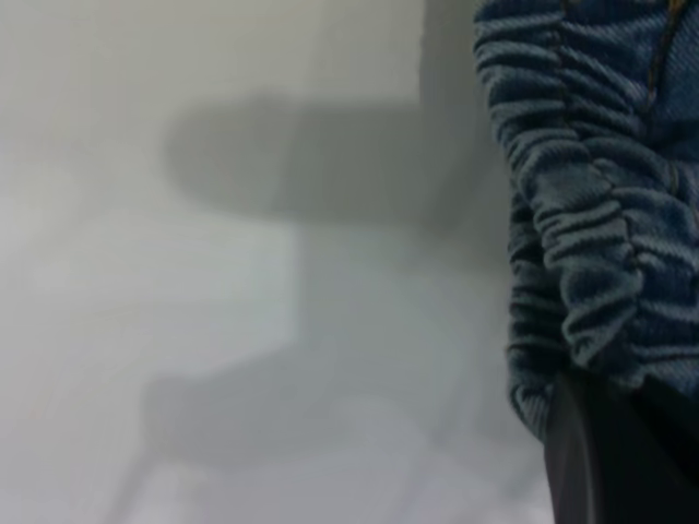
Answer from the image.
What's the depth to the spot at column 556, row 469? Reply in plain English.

The depth is 0.120 m.

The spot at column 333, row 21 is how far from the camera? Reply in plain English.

I'd say 0.169 m.

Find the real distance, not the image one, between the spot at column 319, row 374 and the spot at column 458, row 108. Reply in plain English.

Somewhere around 0.080 m.

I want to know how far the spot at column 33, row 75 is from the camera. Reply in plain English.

That's 0.164 m.

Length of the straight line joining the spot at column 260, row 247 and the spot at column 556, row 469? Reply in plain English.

Close to 0.092 m.

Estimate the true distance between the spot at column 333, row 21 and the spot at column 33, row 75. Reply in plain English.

It's about 0.075 m.

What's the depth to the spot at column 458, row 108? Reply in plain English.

Roughly 0.175 m from the viewpoint.

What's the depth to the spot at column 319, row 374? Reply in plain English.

I'd estimate 0.182 m.

